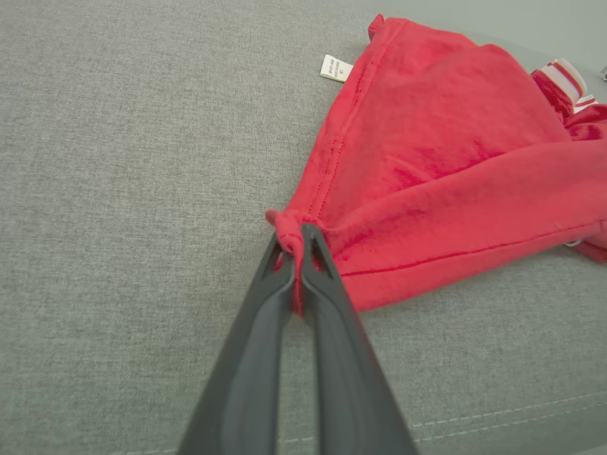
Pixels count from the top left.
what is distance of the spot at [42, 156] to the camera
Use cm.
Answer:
The z-distance from the camera to the spot at [42, 156] is 13.6 centimetres.
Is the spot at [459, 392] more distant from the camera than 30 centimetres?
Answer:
nope
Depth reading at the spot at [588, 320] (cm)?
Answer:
The distance between the lens and the spot at [588, 320] is 17.8 centimetres.
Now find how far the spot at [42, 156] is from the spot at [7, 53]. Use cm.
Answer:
Taking depth into account, the spot at [7, 53] and the spot at [42, 156] are 9.1 centimetres apart.
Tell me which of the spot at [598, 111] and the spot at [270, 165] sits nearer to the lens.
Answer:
Of the two, the spot at [598, 111] and the spot at [270, 165], the one nearest the camera is the spot at [270, 165].
